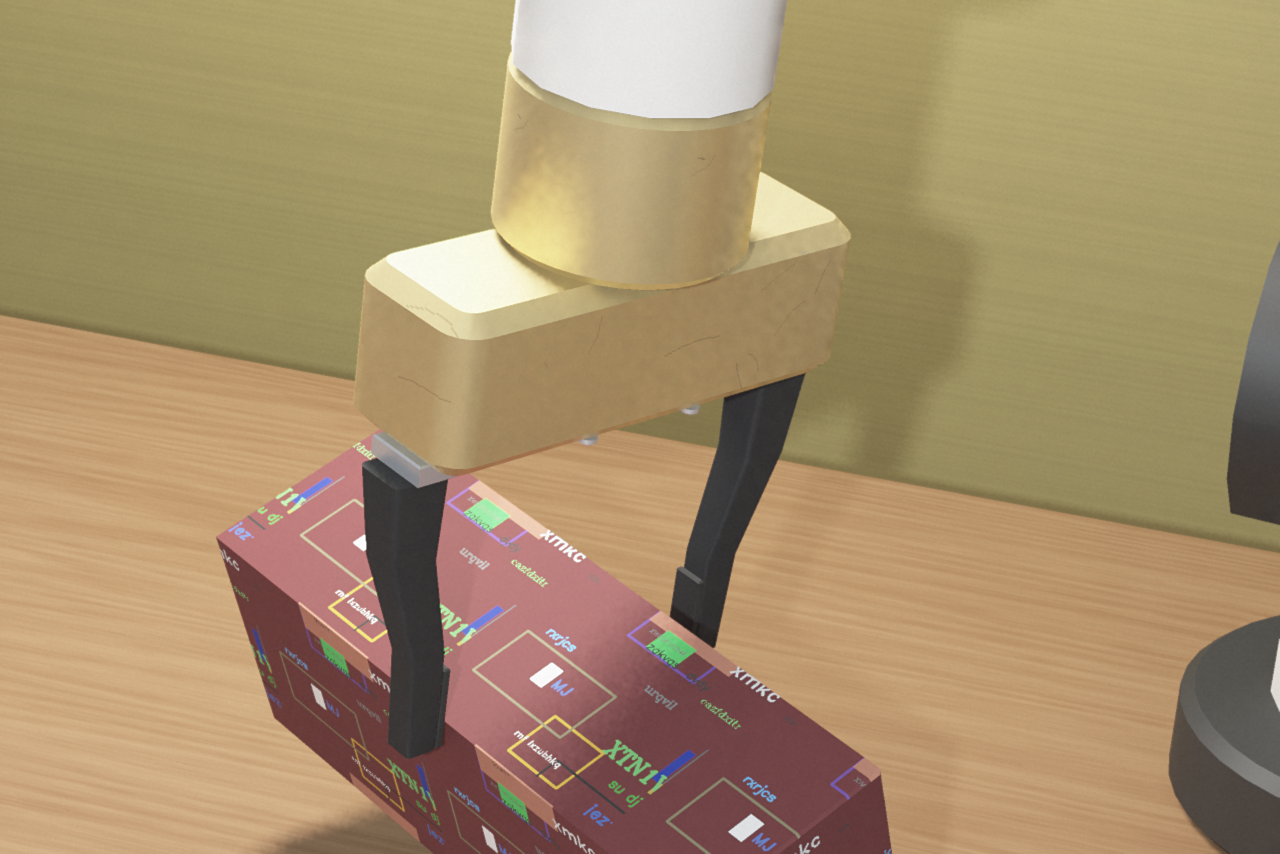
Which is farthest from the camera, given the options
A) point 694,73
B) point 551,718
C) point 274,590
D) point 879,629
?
point 879,629

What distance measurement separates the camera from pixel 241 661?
103.5 cm

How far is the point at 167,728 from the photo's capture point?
3.263 feet

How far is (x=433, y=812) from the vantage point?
2.830 ft

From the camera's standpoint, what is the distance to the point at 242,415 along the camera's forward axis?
3.942 ft

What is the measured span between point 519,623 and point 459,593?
22mm

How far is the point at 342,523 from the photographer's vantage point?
879 mm

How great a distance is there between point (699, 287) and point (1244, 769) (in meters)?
0.275

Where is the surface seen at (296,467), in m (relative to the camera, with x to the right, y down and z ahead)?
(-0.126, 0.015, 1.165)

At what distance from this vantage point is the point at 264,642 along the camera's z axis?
89.9 centimetres

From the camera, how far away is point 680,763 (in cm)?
79.3

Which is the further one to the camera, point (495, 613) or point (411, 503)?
point (495, 613)

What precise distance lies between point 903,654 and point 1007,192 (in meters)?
0.298

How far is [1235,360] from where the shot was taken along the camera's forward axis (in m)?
1.301

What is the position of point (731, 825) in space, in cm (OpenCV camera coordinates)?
(2.2, 9.8, 77.6)

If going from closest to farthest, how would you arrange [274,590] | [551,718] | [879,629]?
1. [551,718]
2. [274,590]
3. [879,629]

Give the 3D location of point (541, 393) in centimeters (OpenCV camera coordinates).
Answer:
(-2.4, -0.8, 75.8)

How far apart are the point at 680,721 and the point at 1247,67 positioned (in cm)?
54.7

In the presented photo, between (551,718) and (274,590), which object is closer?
(551,718)

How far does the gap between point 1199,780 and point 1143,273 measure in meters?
0.372

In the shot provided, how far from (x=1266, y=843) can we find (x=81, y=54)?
2.267 feet

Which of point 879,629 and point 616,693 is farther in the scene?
point 879,629

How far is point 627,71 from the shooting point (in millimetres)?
731
